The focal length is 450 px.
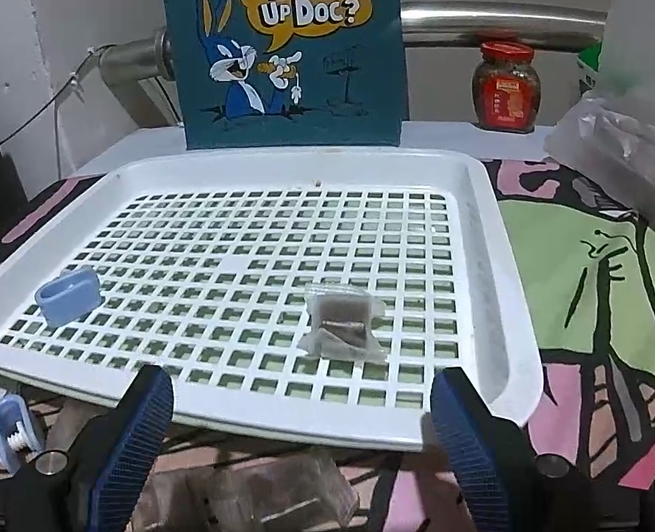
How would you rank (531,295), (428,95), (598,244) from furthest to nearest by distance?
(428,95) → (598,244) → (531,295)

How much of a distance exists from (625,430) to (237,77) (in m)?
0.491

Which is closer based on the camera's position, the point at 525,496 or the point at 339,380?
the point at 525,496

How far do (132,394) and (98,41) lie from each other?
65.0cm

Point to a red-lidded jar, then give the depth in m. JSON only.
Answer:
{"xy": [505, 84], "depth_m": 0.454}

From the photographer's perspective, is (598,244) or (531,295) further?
(598,244)

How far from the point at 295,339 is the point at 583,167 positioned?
0.305 meters

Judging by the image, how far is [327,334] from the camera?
19.5 cm

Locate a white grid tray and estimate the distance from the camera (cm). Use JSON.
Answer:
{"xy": [509, 275], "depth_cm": 20.6}

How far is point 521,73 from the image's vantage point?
444 mm

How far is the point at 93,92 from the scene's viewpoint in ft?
1.832

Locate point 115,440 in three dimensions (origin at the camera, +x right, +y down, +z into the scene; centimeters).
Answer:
(-4.4, 3.7, 8.2)

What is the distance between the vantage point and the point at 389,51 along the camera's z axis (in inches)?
16.87

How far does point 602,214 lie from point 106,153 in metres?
0.595

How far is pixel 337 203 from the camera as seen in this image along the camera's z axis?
336mm

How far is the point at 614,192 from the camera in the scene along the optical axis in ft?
1.062

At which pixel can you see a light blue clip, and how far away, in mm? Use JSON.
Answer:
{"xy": [69, 295], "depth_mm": 232}

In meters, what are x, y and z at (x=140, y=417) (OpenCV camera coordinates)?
(-0.042, 0.035, 0.092)

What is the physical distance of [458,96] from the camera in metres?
1.458

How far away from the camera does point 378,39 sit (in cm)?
42.4
